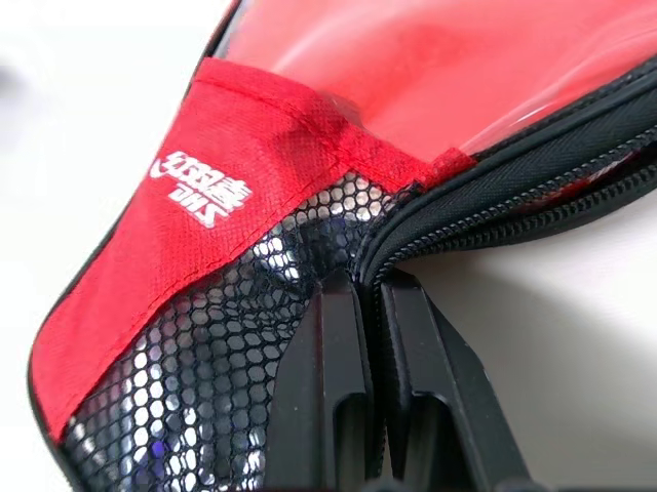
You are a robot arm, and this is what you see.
Input: Of pixel (511, 214) and pixel (295, 19), which lies nearer to the camera?
Output: pixel (511, 214)
Input: Give the 3D distance separating pixel (295, 19) and pixel (446, 238). In centimetres, please. Number only.
Output: 11.3
Input: I'd like the distance from the camera to pixel (99, 460). In centimetres, please. Number only.
Output: 9.5
Input: camera to pixel (446, 238) distance pls
In centimetres, please. Number only.
Output: 8.5
Input: Which of pixel (414, 41) or pixel (267, 382) is the shorter distance from the camera?
Output: pixel (267, 382)
